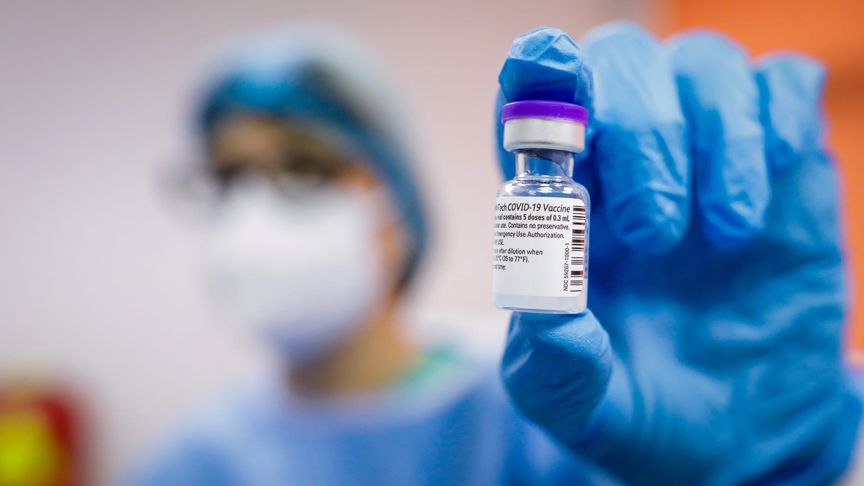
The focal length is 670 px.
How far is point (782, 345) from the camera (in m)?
0.161
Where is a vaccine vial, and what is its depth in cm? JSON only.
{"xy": [542, 213], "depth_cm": 11.6}
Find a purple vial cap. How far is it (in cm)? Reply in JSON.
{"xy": [544, 110], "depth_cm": 11.6}
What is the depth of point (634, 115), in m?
0.138
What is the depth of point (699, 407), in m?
0.153
